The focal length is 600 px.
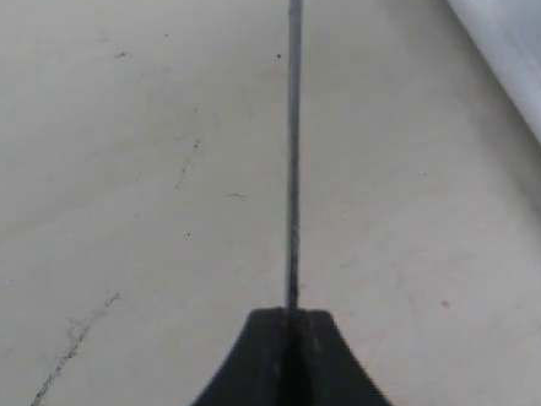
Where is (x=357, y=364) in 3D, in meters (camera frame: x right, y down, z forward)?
(0.014, 0.025, 0.095)

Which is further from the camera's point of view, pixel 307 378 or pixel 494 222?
pixel 494 222

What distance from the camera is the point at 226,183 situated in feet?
0.81

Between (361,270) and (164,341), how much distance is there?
0.08 meters

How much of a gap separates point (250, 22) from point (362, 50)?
0.05 metres

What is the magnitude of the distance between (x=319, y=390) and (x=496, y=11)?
0.21 metres

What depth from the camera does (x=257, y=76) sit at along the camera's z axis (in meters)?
0.26

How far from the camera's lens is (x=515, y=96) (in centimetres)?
22.7

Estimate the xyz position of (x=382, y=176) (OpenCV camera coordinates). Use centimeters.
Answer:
(4.4, -1.1, 23.6)

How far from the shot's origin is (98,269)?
0.25 meters

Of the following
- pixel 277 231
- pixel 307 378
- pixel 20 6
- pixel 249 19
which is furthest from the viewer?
pixel 20 6

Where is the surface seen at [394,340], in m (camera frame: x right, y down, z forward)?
(0.045, 0.049, 0.217)

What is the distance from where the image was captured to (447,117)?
238mm

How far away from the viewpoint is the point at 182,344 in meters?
0.23

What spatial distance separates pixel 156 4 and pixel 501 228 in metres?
0.18

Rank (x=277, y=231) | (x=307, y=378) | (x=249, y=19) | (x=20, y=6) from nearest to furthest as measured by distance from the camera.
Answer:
(x=307, y=378) → (x=277, y=231) → (x=249, y=19) → (x=20, y=6)

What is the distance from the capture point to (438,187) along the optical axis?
0.23 m

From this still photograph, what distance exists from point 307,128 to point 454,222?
70mm

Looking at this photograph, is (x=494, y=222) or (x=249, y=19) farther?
(x=249, y=19)

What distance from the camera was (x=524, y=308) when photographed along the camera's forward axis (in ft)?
0.69

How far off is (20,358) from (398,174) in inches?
6.48

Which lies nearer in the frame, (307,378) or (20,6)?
(307,378)

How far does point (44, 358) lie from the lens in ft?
0.79
